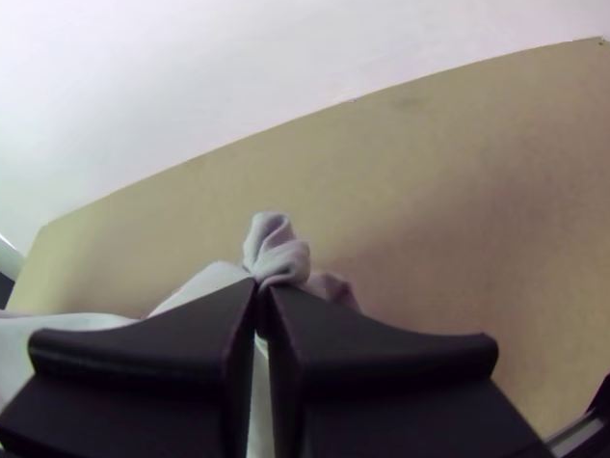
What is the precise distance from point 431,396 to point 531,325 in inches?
7.25

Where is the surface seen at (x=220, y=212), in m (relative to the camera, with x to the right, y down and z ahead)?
(-0.096, -0.018, 0.366)

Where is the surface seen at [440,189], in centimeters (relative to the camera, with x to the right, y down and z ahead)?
(11.3, -3.0, 25.6)

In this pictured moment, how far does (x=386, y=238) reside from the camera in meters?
0.255

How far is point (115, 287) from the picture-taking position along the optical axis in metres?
0.379

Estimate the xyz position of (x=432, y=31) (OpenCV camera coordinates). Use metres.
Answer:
(0.153, -0.218, 0.308)

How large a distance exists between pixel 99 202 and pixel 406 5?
612mm

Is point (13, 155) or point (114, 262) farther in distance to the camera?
point (13, 155)

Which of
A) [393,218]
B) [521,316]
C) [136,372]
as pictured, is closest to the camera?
[136,372]

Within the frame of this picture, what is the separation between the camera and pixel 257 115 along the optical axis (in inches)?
16.47

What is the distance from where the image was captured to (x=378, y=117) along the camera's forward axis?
0.337 meters

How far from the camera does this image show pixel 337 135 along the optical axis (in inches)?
13.76

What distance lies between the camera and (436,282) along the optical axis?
219 mm

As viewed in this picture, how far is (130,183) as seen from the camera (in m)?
0.539

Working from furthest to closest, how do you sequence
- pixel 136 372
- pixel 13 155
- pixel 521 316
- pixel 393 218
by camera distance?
pixel 13 155 > pixel 393 218 > pixel 521 316 > pixel 136 372

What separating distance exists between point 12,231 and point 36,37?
0.779m

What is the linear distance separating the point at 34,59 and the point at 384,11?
1.628 ft

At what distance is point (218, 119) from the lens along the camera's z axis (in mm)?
427

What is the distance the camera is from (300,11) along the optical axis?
305 millimetres

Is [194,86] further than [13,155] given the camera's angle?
No

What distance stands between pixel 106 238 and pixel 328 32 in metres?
0.444

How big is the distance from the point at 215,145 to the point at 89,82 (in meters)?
0.218
